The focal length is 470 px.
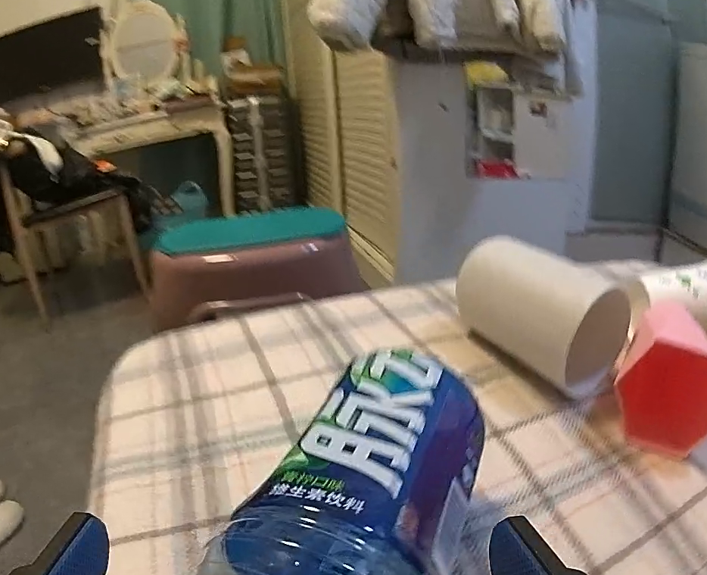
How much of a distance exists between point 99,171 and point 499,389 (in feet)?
5.37

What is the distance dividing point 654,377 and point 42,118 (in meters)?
2.79

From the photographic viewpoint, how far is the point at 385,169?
4.419 ft

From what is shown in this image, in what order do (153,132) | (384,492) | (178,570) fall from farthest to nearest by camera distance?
(153,132)
(178,570)
(384,492)

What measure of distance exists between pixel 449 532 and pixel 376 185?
1.42 meters

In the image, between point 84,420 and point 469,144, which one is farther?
point 469,144

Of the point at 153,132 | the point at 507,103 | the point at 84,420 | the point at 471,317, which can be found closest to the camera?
the point at 471,317

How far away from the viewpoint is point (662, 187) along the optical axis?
1591 millimetres

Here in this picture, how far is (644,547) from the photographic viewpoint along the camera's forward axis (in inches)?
5.89

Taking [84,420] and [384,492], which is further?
[84,420]

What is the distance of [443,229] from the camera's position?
4.269 ft

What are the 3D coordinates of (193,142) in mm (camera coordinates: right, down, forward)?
(-776, -762, 2193)

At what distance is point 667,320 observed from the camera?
22.0 cm

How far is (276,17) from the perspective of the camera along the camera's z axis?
229.8 cm

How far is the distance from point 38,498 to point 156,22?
2341 millimetres

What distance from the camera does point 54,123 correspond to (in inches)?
81.34

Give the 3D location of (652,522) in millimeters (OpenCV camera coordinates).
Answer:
(142, 96, 161)

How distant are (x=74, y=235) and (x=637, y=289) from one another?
260.2 centimetres

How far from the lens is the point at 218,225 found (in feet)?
2.55

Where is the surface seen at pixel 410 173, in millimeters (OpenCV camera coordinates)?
(154, -307, 1214)

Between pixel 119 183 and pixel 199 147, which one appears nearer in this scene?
pixel 119 183

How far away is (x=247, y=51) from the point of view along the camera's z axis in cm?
232.0

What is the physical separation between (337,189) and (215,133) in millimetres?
659
